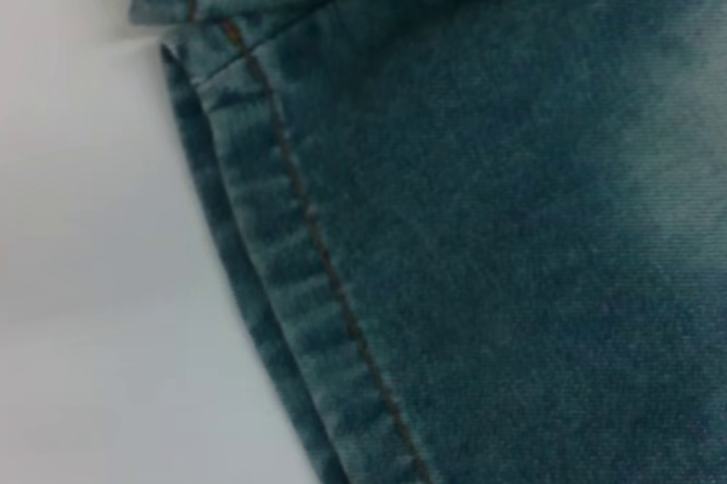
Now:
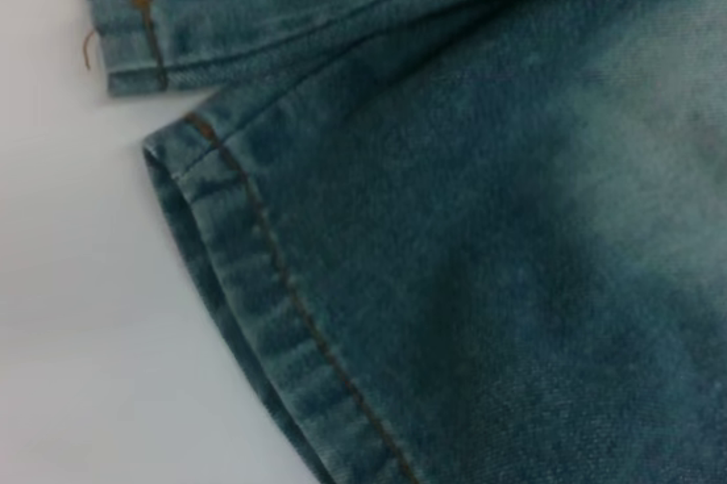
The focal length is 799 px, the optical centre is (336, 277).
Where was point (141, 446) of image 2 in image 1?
[148, 400]
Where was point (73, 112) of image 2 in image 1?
[90, 35]
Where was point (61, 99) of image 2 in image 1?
[78, 20]
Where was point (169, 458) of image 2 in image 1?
[177, 414]
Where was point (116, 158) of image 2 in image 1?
[135, 87]
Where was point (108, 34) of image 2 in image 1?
out of view
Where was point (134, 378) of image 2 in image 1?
[144, 326]
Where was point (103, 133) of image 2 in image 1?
[122, 59]
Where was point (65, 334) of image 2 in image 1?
[71, 275]
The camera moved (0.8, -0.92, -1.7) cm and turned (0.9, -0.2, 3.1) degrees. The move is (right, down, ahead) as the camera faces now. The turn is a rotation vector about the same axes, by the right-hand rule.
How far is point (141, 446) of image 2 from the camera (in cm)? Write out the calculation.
Same point in image 1: (148, 400)
Lens distortion: small
With the camera's turn undone = (148, 400) rotated by (-0.9, 0.2, -3.1) degrees = (158, 423)
Disparity in y = 423 - 446 = -23 px
Pixels from centre = 423 - 277 = 146 px
Depth = (focal length · move down - pixels from centre · move ahead) / disparity = (799 · (-0.92) - 146 · (-1.7)) / (-23) = (-735.08 - (-248.2)) / (-23) = -486.88 / (-23) = 21.2 cm
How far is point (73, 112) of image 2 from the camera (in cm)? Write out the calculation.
Same point in image 1: (90, 35)
Lens distortion: small
With the camera's turn undone = (90, 35) rotated by (-0.9, 0.2, -3.1) degrees = (82, 62)
Disparity in y = 62 - 112 = -50 px
Pixels from centre = 62 - 277 = -215 px
Depth = (focal length · move down - pixels from centre · move ahead) / disparity = (799 · (-0.92) - (-215) · (-1.7)) / (-50) = (-735.08 - 365.5) / (-50) = -1100.58 / (-50) = 22.0 cm
